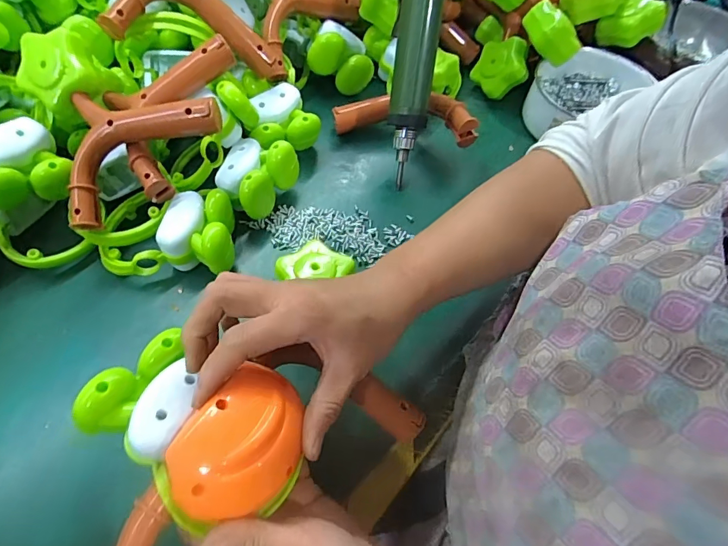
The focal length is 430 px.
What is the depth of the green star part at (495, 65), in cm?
55.0
